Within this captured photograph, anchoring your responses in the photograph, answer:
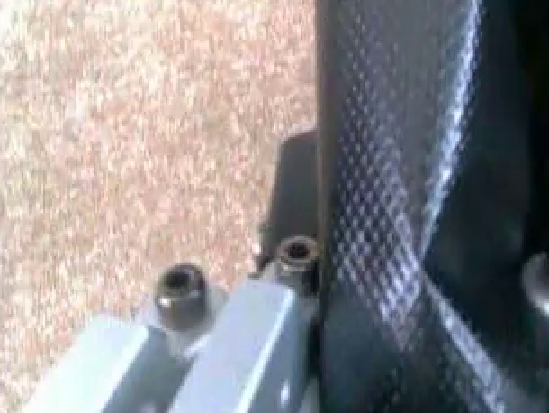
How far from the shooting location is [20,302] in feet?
1.09

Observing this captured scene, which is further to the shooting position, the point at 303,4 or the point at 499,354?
the point at 303,4

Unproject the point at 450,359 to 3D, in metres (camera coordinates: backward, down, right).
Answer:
(-0.074, 0.015, 0.023)

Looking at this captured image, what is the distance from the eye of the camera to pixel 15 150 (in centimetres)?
34.6

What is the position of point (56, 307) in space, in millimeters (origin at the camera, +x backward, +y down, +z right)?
(-331, 39, -114)

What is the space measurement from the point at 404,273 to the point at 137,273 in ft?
0.89

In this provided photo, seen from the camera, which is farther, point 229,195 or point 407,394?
point 229,195

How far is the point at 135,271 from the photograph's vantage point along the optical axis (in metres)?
0.33

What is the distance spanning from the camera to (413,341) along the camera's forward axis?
0.07 meters

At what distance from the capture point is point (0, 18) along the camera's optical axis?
0.36 m

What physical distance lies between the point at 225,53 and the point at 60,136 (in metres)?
0.10

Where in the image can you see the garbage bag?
(407, 107)

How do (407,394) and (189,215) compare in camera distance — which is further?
(189,215)

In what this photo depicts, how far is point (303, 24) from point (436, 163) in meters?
0.28

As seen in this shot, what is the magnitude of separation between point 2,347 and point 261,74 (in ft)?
0.57

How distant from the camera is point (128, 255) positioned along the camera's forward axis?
0.33 m

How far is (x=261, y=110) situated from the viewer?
1.101ft

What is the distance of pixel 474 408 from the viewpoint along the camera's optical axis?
0.242 feet
